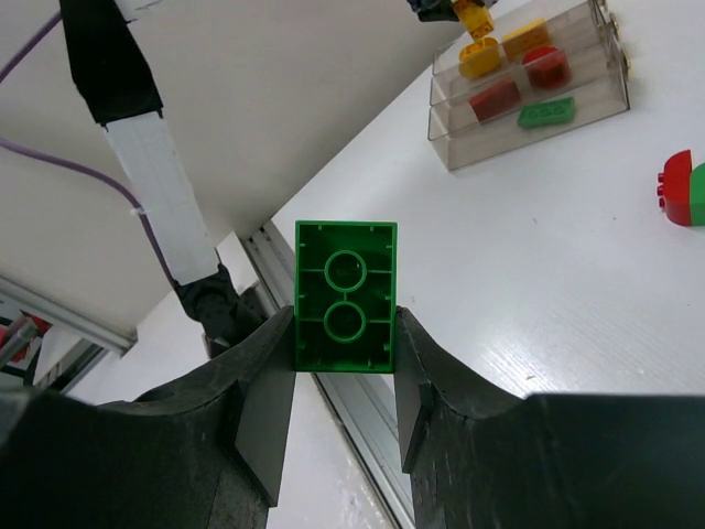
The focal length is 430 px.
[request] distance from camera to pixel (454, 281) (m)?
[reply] That's 0.485 metres.
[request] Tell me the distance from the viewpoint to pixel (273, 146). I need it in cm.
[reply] I'd say 80.0 centimetres.
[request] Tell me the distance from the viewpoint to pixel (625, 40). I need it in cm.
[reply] It's about 55.3 centimetres away.
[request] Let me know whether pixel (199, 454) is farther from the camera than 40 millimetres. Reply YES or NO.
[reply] YES
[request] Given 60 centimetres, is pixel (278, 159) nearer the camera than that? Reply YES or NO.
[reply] NO
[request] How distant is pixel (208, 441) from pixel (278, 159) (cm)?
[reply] Around 79.4 centimetres.
